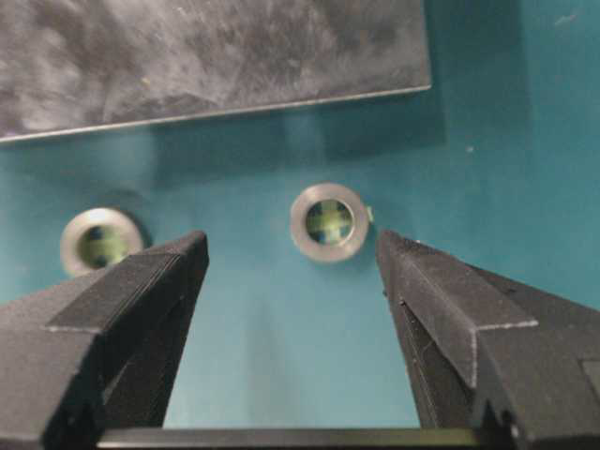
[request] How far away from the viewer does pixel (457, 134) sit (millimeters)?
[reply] About 198 millimeters.
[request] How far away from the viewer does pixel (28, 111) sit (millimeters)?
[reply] About 172 millimeters.
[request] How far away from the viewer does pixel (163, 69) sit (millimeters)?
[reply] About 172 millimeters.
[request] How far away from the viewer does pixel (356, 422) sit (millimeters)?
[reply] About 208 millimeters.
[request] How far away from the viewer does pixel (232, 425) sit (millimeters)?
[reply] About 207 millimeters.
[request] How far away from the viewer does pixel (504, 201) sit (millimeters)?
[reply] About 201 millimeters.
